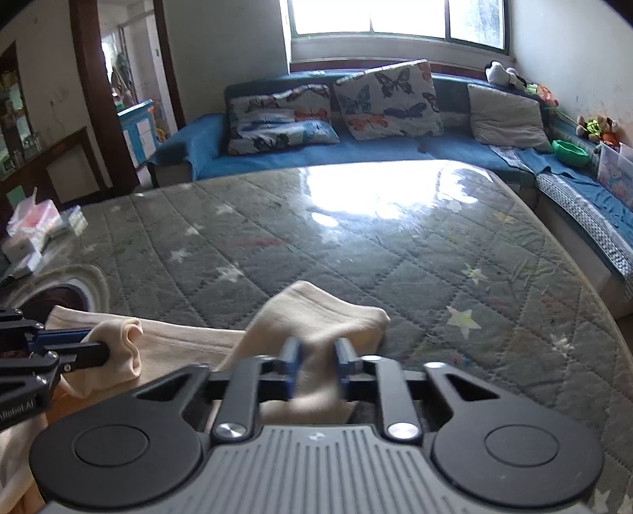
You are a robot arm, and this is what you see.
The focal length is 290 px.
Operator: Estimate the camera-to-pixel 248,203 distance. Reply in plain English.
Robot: Approximately 0.358 m.
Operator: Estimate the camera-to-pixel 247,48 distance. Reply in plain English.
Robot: Approximately 1.478 m.
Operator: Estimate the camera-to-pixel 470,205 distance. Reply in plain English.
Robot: Approximately 0.319 m.
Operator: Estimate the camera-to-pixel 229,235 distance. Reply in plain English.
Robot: Approximately 0.309 m.
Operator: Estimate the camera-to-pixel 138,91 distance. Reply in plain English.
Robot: Approximately 2.961 m.
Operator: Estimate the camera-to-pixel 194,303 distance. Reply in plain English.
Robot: Approximately 0.237 m.
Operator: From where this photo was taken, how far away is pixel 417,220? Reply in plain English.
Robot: 0.301 m, roughly.
